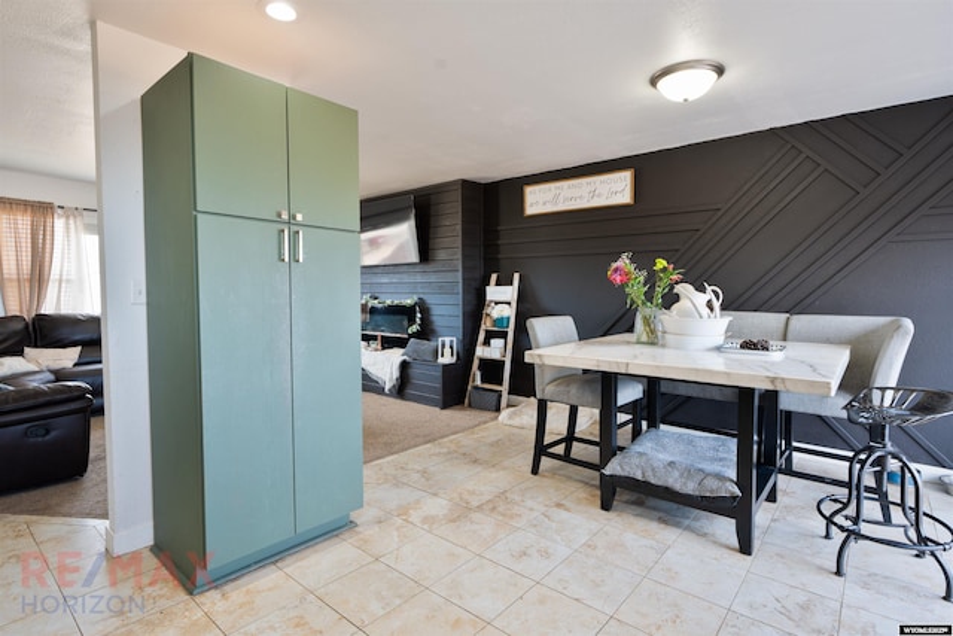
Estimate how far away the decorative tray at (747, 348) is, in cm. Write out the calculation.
Endpoints: (719, 346), (785, 352)
Real size ~ 31.8 cm
Size in pixels = sqrt((785 - 719)**2 + (352 - 346)**2) = 66 px
Focal length ~ 470 px
Distance from the camera = focal length * real size / size in pixels = 470 * 31.8 / 66 = 226.5 cm
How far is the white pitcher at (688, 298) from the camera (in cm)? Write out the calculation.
Endpoints: (669, 309), (710, 309)
Real size ~ 23.0 cm
Size in pixels = 710 - 669 = 41 px
Distance from the camera = focal length * real size / size in pixels = 470 * 23.0 / 41 = 263.7 cm
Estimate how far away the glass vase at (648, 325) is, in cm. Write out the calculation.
Endpoints: (646, 306), (646, 344)
Real size ~ 22.6 cm
Size in pixels = 344 - 306 = 38 px
Distance from the camera = focal length * real size / size in pixels = 470 * 22.6 / 38 = 279.5 cm
